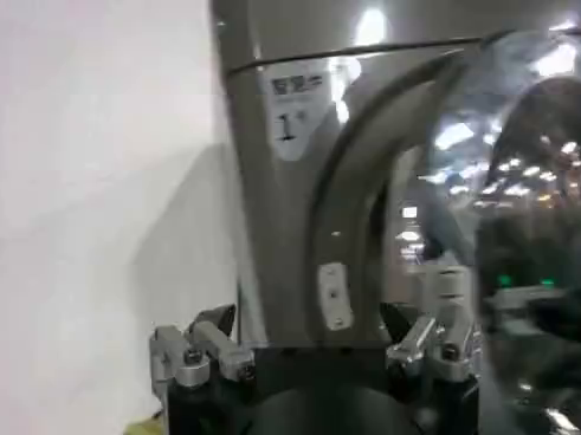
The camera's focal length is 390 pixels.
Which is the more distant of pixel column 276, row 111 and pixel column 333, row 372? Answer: pixel column 276, row 111
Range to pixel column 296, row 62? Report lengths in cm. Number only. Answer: 46
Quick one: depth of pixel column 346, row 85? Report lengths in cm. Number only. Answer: 47
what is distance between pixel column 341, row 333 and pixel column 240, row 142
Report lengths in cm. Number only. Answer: 26
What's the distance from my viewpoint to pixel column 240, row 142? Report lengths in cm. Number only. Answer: 48
